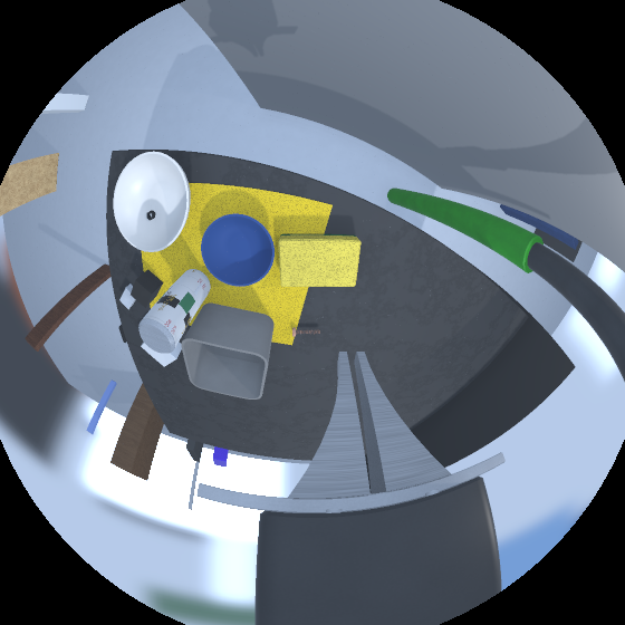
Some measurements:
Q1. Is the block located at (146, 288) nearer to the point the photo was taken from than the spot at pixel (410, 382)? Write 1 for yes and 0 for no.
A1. 1

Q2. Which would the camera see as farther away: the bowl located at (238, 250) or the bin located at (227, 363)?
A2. bin

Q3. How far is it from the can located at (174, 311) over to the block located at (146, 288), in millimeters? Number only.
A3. 119

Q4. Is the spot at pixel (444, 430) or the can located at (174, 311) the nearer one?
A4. can located at (174, 311)

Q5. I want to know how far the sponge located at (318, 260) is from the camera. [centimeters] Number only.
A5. 26.0

